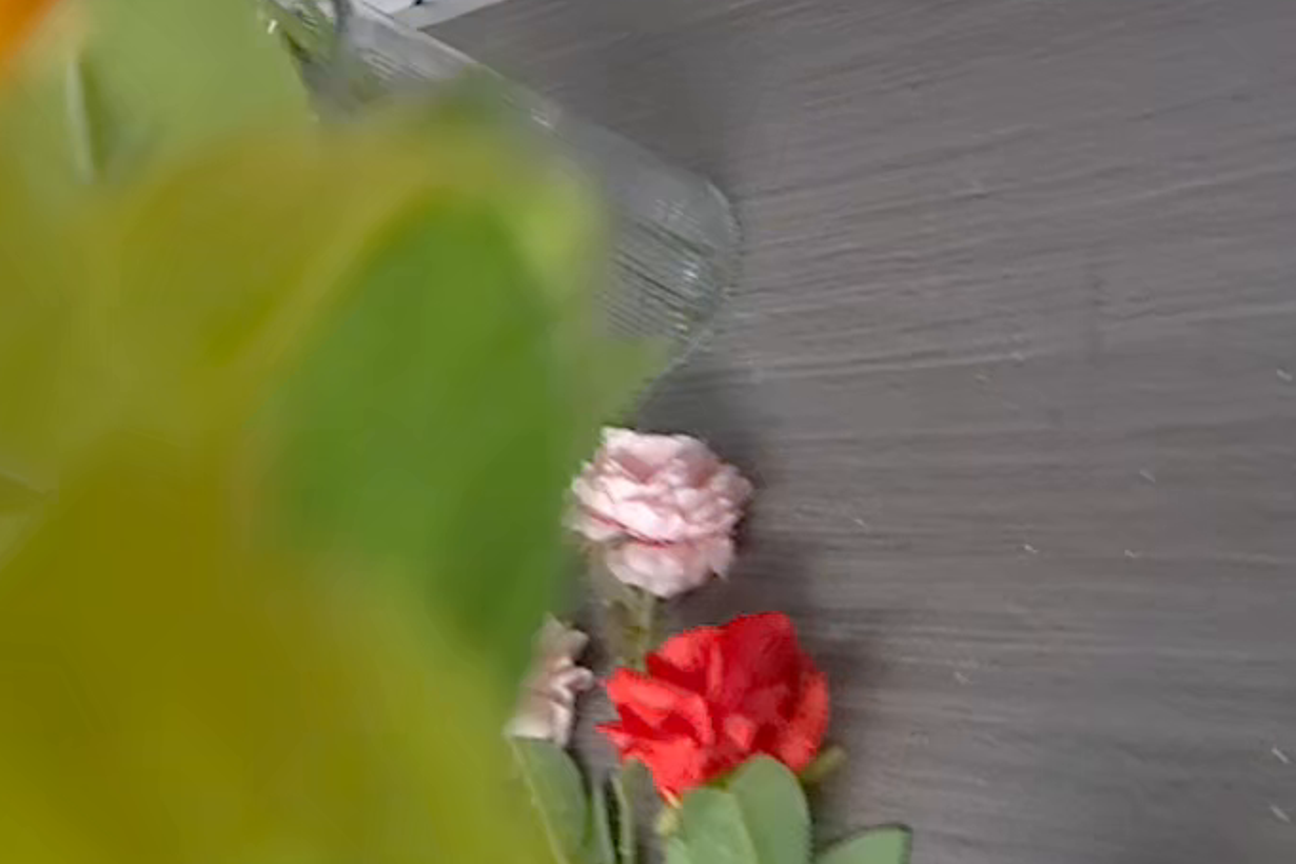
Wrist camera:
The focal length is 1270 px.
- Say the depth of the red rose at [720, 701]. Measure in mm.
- I'd say 418 millimetres.
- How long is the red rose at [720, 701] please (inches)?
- I make the red rose at [720, 701] about 3.0 inches.
